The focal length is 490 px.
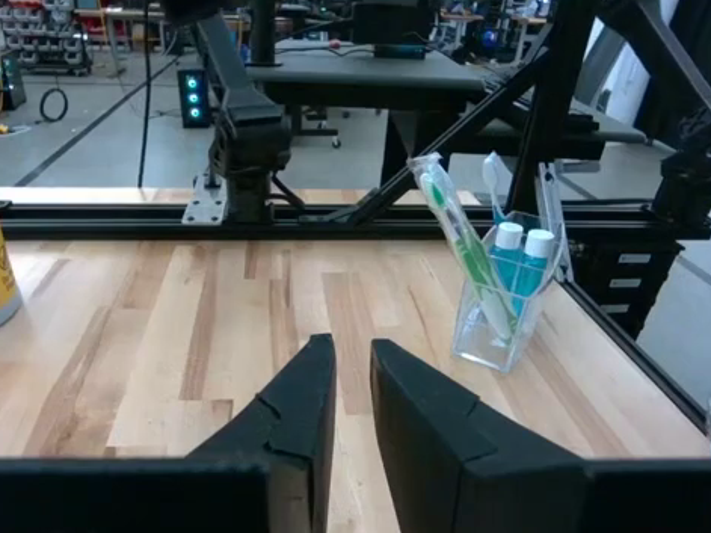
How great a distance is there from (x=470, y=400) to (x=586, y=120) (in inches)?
39.02

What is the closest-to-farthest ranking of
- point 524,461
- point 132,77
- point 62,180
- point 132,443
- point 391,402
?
point 524,461 → point 391,402 → point 132,443 → point 62,180 → point 132,77

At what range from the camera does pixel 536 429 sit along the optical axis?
0.387 metres

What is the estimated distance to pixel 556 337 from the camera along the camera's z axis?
0.496 m

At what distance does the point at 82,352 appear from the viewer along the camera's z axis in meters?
0.409

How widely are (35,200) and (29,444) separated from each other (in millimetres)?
462

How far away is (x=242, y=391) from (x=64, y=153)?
12.093 feet

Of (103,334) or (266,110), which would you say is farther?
(266,110)

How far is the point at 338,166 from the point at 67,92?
3.384m

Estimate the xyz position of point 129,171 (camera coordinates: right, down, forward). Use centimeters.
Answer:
(-151.9, -63.8, 314.5)

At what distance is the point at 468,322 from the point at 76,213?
0.517 meters

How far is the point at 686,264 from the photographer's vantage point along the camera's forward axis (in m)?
2.519

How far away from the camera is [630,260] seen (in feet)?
2.353

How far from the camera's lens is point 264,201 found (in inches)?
24.28

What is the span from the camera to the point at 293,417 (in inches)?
2.69

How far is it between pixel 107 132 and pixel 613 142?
12.792ft

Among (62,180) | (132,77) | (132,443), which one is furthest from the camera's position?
(132,77)

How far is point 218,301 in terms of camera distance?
1.635ft

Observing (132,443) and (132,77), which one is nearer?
(132,443)

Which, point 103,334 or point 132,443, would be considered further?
point 103,334

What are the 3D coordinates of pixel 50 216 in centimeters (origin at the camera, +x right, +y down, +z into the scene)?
(-40.5, -6.6, 61.1)

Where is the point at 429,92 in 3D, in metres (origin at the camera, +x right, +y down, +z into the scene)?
(0.135, -0.324, 0.932)

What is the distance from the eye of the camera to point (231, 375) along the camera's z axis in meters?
0.404
